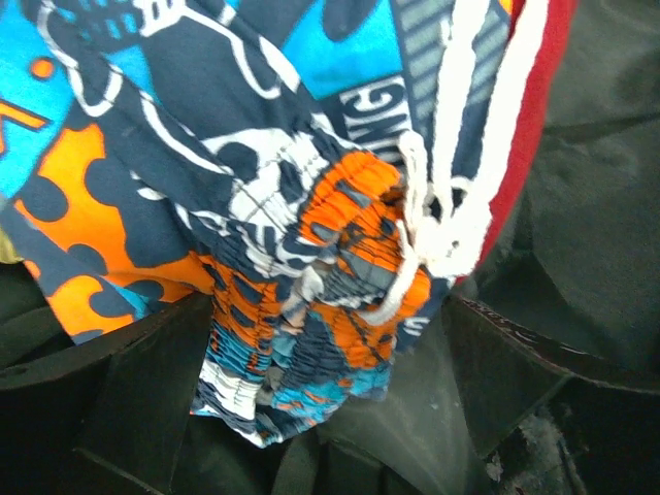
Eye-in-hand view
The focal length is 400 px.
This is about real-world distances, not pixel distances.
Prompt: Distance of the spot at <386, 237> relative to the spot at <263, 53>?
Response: Around 6 centimeters, point to point.

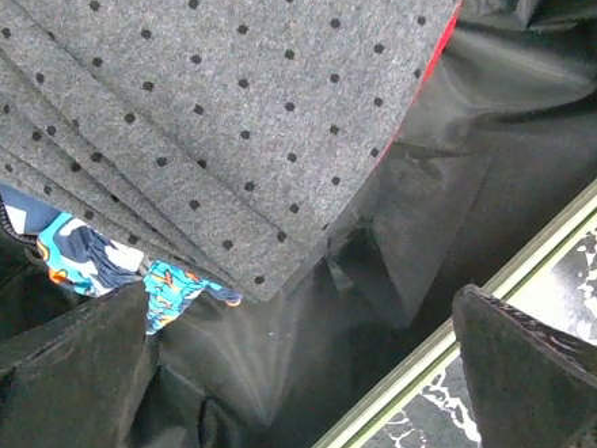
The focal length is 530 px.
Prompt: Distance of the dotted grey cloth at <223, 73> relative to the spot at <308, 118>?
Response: Around 4 centimeters, point to point.

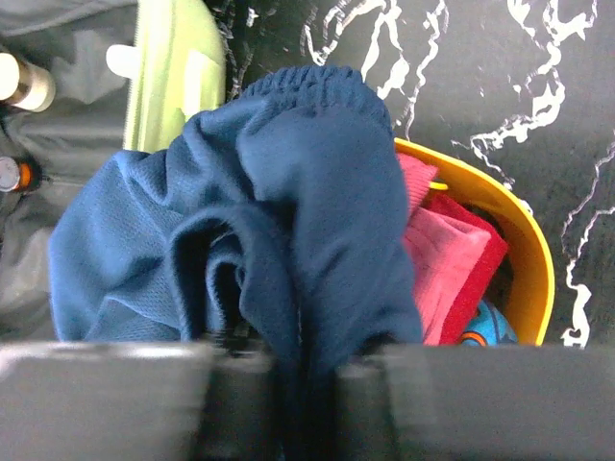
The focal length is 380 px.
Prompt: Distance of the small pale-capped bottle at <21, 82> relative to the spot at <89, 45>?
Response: Around 11 centimeters, point to point.

